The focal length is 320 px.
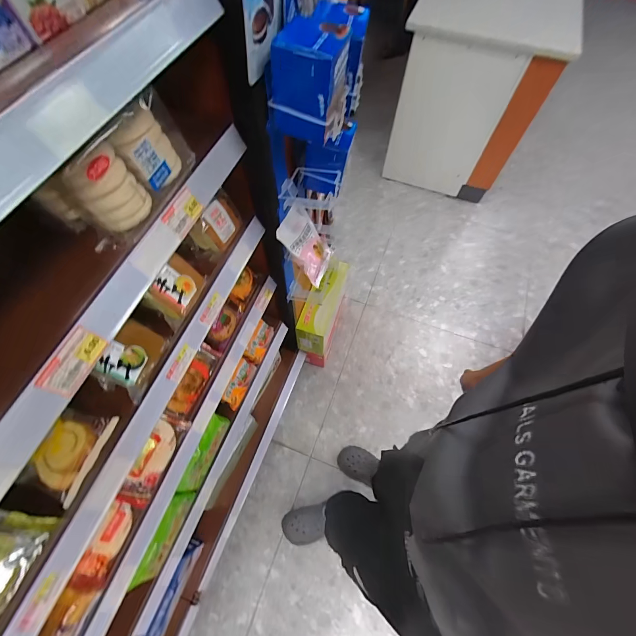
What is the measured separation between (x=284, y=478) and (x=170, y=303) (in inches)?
42.66

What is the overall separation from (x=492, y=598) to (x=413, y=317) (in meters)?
1.50

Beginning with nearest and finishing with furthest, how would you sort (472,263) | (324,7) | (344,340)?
(324,7) → (344,340) → (472,263)

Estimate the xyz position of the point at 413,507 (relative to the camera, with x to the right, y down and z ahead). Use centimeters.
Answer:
(11.7, 23.2, 38.8)

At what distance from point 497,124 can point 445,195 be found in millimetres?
448

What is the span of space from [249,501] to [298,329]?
745mm

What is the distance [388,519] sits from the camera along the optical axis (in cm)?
75.2

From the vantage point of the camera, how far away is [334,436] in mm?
1410

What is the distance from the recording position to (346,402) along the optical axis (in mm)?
1471

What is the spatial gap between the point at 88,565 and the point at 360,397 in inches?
43.51

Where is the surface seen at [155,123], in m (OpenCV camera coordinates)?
(-0.196, -0.234, 0.380)

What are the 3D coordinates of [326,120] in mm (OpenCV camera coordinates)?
(11, -270, 434)

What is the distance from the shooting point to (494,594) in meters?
0.24

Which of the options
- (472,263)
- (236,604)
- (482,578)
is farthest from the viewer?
(472,263)

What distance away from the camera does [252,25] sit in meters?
0.35

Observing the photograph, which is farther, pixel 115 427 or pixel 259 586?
pixel 259 586

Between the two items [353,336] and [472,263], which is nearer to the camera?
[353,336]

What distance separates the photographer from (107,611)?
1.902 ft

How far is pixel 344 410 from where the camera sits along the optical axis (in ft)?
4.79

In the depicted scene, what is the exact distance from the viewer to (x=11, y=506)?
39.2cm

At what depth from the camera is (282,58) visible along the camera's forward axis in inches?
14.86

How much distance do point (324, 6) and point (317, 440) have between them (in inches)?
53.94
